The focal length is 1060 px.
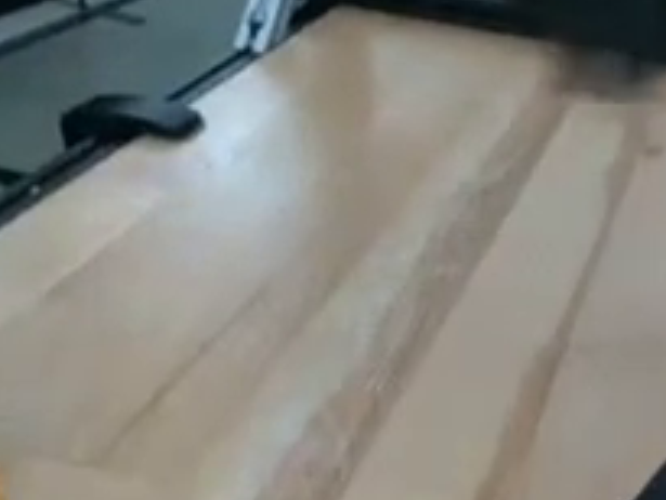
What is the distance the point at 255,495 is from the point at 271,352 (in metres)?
0.07

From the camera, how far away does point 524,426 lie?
1.126ft

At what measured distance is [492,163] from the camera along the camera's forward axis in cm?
52.2

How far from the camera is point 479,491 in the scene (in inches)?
12.50

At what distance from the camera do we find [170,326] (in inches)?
15.79

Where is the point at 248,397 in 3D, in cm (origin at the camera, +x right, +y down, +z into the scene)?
(-2.5, 4.9, 36.3)

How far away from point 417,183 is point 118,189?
0.421 ft

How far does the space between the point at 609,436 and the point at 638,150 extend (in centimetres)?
24.3

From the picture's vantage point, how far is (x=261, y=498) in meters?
0.32

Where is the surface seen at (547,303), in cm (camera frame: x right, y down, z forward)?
(8.4, 2.1, 41.0)

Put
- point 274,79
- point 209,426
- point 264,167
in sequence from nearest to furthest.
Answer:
point 209,426
point 264,167
point 274,79

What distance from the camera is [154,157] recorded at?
525mm

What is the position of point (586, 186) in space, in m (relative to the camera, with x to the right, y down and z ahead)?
(0.121, -0.031, 0.501)

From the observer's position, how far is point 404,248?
1.476ft

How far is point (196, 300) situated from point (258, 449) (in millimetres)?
92

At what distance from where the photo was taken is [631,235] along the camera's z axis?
1.504 ft

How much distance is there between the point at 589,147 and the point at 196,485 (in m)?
0.30

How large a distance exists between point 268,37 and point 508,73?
142mm

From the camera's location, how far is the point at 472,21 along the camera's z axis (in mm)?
706

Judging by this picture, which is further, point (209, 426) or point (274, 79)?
point (274, 79)

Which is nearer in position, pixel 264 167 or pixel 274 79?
pixel 264 167

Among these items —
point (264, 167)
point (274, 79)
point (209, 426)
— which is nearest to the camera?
point (209, 426)
